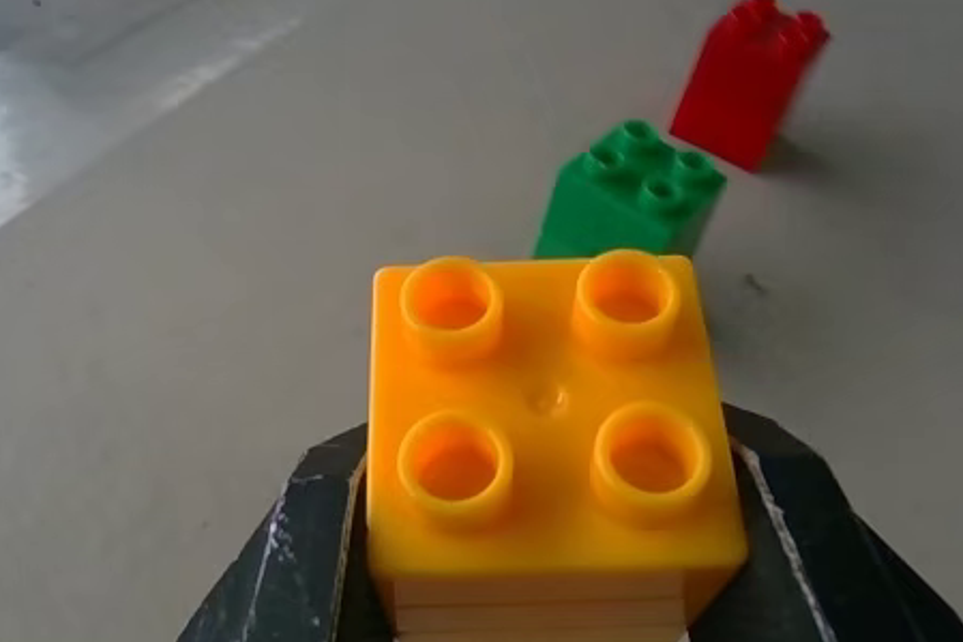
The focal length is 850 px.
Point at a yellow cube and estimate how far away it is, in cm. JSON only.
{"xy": [547, 454], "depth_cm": 7.7}
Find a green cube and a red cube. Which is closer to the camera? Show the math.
Green cube: pixel (631, 192), depth ≈ 18.6 cm
Red cube: pixel (745, 78), depth ≈ 23.7 cm
Compare the depths: 18.6 < 23.7
Closer: green cube
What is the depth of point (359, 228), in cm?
20.7
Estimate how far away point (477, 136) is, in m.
0.235
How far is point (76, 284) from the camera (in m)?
0.185
